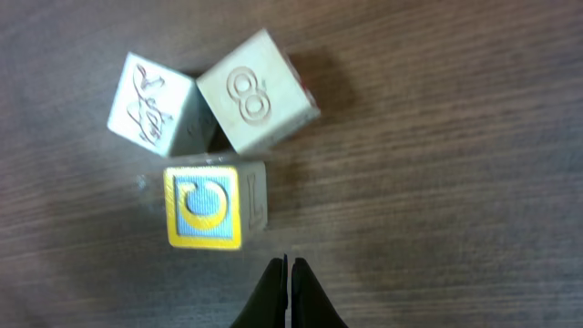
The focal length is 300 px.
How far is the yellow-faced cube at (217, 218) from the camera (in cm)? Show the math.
Actual size ≈ 3.0 cm
Edge pixels: (214, 166), (219, 248)
Apparent size = √((219 − 214)² + (248 − 166)²) = 82 px
Distance = focal length × actual size ÷ apparent size = 300 × 3.0 ÷ 82 = 11.0 cm
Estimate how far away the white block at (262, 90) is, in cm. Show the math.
Actual size ≈ 3.1 cm
Edge pixels: (217, 120), (294, 70)
Apparent size = √((294 − 217)² + (120 − 70)²) = 92 px
Distance = focal length × actual size ÷ apparent size = 300 × 3.1 ÷ 92 = 10.1 cm
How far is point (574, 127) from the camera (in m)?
0.10
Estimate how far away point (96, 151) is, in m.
0.15
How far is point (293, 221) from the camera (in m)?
0.13
